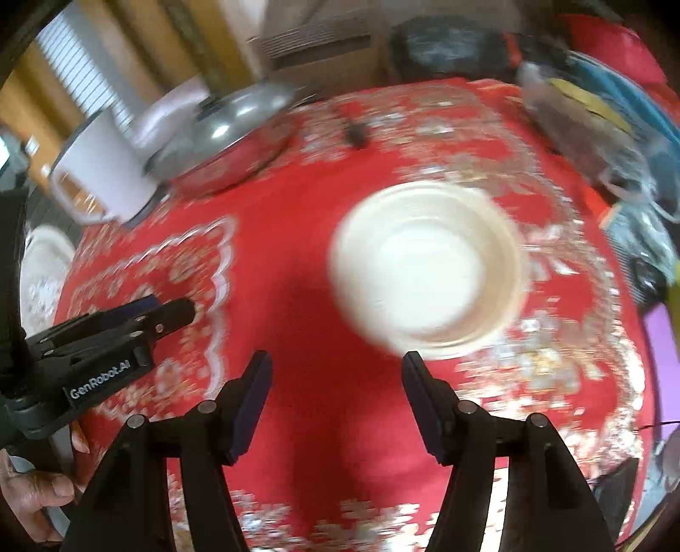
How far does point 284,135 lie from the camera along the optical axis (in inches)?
12.84

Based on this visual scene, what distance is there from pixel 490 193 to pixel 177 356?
395mm

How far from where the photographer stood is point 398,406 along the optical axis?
183 millimetres

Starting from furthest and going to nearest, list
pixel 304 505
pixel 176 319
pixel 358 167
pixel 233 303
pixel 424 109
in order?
pixel 424 109 > pixel 358 167 > pixel 233 303 > pixel 304 505 > pixel 176 319

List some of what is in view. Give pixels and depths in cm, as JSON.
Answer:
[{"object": "bowl", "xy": [429, 272], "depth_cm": 22.0}]

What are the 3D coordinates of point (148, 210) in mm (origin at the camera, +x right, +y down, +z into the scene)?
(-369, -152, 398)

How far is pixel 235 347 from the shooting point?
0.236 m

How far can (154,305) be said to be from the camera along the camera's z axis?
0.170 metres

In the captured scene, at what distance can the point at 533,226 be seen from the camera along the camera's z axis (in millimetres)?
214

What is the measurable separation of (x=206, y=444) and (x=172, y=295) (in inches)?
11.47

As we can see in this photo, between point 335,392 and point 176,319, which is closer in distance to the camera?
point 176,319

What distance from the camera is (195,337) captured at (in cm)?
25.2

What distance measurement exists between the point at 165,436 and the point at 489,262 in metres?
0.237

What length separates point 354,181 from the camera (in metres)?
0.293

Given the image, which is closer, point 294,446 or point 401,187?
point 294,446

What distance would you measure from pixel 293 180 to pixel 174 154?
0.264m

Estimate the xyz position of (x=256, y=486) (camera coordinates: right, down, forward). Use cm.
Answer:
(-7.0, 17.4, 17.2)

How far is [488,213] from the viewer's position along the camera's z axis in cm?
18.1
